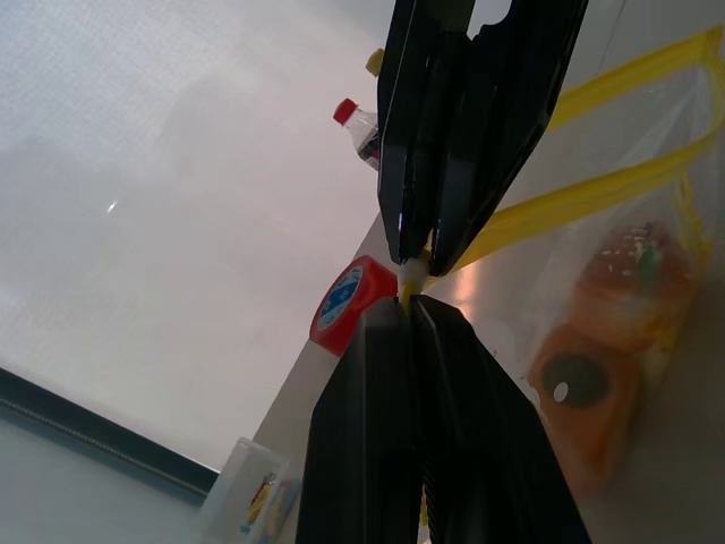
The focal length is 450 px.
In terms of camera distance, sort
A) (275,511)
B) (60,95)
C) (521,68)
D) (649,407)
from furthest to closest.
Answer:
(60,95)
(275,511)
(649,407)
(521,68)

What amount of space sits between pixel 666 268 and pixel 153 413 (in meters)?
0.89

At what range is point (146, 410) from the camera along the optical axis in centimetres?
85.5

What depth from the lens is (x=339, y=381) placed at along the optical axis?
7.0 centimetres

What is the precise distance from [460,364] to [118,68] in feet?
2.98

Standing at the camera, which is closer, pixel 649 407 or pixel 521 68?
pixel 521 68

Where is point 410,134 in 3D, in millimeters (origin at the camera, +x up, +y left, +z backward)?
(29, -10, -89)

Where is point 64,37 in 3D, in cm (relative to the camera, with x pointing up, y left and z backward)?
(40.5, 50.1, -74.0)

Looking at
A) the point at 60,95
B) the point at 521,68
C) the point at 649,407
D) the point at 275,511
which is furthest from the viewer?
the point at 60,95

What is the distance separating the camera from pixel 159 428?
0.86 metres

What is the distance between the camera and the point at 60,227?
791 millimetres

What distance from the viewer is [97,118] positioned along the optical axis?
0.78m

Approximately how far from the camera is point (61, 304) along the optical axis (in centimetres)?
81.0

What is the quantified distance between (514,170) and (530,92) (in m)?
0.02

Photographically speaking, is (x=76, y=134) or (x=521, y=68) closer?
(x=521, y=68)

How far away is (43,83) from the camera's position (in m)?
0.74

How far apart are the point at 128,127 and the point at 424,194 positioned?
85.3 cm

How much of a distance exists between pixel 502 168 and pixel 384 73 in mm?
31

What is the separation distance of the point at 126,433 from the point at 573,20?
990 millimetres

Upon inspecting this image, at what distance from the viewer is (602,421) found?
19.3 centimetres

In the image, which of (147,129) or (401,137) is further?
(147,129)

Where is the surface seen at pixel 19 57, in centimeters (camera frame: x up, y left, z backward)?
(36.7, 56.7, -72.9)

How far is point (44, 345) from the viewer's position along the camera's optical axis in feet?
2.66
